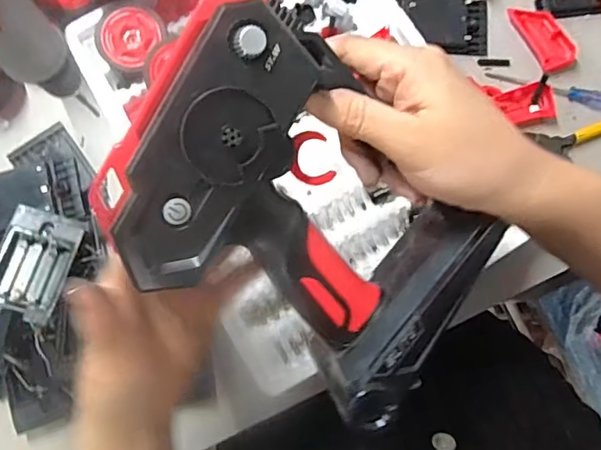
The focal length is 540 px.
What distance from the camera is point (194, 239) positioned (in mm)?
250

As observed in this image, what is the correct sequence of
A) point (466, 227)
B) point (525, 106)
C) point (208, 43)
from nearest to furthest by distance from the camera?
point (208, 43), point (466, 227), point (525, 106)

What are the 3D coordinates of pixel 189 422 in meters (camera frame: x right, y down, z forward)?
(-0.085, 0.151, 0.416)

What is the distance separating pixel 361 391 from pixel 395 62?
167mm

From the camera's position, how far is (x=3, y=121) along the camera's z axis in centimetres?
47.7

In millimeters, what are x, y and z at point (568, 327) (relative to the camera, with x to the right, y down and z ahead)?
(309, 118, 626)

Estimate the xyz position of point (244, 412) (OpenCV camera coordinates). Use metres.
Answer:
(-0.044, 0.148, 0.431)

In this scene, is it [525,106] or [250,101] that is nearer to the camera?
[250,101]

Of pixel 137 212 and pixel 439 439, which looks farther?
pixel 439 439

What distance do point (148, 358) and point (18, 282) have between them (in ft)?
0.650

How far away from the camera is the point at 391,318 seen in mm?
292

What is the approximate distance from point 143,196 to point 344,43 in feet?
0.405

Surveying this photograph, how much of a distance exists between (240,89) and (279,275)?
3.82 inches

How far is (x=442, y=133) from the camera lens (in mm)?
242

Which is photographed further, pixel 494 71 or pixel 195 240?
pixel 494 71

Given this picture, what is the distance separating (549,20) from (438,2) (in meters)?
0.099

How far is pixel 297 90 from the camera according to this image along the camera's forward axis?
0.812 ft

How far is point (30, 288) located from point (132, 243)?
0.223 meters

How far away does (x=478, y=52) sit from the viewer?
47.7cm

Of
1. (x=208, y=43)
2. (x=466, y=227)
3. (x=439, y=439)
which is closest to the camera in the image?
(x=208, y=43)

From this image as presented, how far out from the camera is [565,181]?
0.257 meters

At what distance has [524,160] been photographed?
253mm

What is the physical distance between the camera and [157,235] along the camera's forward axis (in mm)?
246
